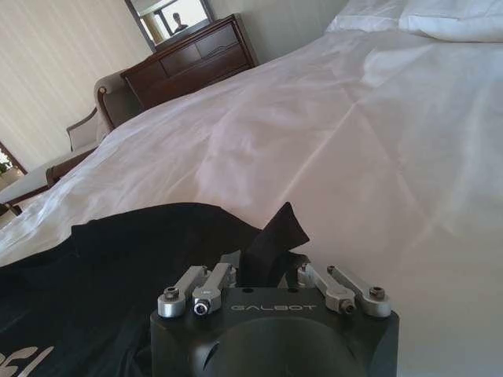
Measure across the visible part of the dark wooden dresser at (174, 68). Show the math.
Physical span: about 113.8 cm
Endpoints: (131, 87), (246, 38)
Span in pixels = sqrt((246 - 131)^2 + (87 - 38)^2) = 125 px
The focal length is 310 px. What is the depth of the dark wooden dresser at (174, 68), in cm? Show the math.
Distance from the camera = focal length * physical span / span in pixels = 310 * 113.8 / 125 = 282.2 cm
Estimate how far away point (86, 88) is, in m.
3.349
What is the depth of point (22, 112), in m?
3.546
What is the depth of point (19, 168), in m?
3.951
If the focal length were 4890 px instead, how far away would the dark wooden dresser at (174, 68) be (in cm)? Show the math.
Distance from the camera = focal length * physical span / span in pixels = 4890 * 113.8 / 125 = 4451.9 cm
